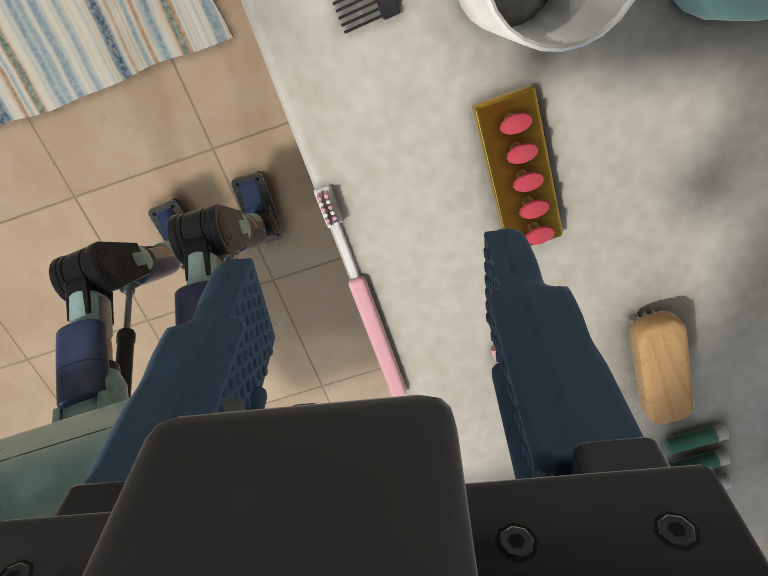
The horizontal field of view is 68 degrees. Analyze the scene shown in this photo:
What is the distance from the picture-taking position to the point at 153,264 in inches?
41.48

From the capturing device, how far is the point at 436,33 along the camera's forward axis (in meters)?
0.34

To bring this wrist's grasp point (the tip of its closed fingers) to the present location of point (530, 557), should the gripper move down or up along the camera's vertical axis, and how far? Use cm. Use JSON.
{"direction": "down", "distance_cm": 3.0}

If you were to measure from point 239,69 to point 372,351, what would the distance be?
74.1cm

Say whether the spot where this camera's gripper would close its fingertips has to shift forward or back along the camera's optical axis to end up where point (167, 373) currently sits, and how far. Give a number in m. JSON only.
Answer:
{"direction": "back", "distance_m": 0.044}

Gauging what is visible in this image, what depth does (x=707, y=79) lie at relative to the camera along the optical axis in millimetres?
364

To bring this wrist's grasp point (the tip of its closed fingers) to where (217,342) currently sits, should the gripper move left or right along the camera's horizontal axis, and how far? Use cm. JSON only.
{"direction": "left", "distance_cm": 3.3}

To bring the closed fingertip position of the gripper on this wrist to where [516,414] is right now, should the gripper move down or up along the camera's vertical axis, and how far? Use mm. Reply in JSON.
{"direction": "down", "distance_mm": 27}

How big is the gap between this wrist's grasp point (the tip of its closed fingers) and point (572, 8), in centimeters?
22.8

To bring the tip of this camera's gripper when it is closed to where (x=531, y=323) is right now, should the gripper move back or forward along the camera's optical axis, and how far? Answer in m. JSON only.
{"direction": "back", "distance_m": 0.046}

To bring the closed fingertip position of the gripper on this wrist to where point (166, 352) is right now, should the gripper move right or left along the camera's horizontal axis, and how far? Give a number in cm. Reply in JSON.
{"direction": "left", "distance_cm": 4.3}

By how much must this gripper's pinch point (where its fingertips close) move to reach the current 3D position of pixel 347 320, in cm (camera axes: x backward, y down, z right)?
(-127.2, 8.3, -9.0)

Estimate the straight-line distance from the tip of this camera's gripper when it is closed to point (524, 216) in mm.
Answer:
232

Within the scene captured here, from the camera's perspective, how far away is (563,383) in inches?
3.82

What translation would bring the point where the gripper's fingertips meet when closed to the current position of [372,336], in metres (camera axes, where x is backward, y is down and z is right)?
(-0.265, 0.037, -0.006)

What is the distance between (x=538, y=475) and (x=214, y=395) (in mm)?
62

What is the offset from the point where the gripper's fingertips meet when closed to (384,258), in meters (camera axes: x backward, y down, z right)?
(-0.248, -0.021, 0.003)

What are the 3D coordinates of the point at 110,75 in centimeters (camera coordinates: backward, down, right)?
(-114.2, -43.0, -55.3)

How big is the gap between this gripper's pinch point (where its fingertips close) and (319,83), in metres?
0.23

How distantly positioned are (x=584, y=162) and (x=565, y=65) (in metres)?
0.07
